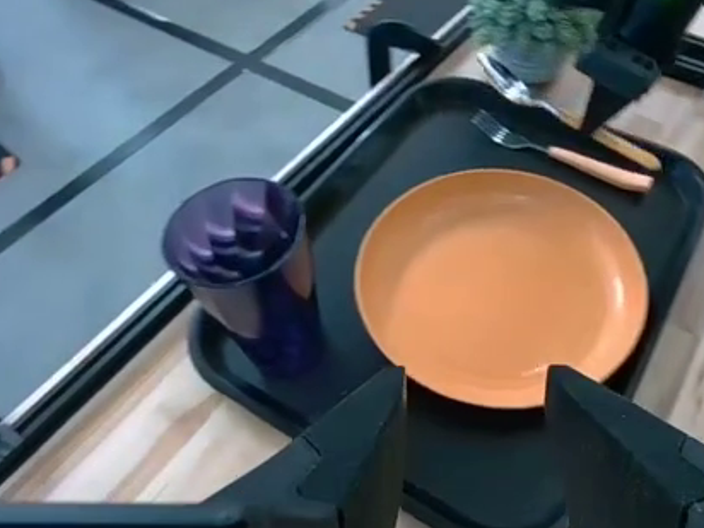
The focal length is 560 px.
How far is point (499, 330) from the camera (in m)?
0.489
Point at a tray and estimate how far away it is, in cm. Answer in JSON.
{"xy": [484, 489], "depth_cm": 41.7}
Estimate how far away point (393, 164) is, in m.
0.615
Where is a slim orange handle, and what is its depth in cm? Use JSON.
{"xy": [627, 180], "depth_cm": 57.6}
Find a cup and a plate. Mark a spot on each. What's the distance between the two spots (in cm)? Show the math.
Cup: at (236, 248), depth ≈ 38.3 cm
Plate: at (503, 291), depth ≈ 51.3 cm
Difference in the image plane ≈ 20.3 cm
Depth difference = 51.3 - 38.3 = 13.0 cm
Straight-line distance = √(difference in the image plane² + depth difference²) = √(20.3² + 13.0²) = 24.1 cm
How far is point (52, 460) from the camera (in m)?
0.429
